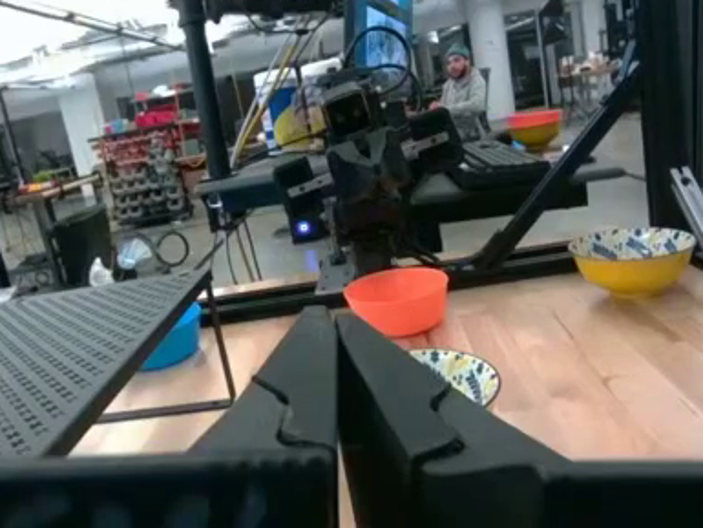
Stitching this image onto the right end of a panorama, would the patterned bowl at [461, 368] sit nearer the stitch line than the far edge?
No.
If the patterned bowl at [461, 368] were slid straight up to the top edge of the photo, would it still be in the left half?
No.
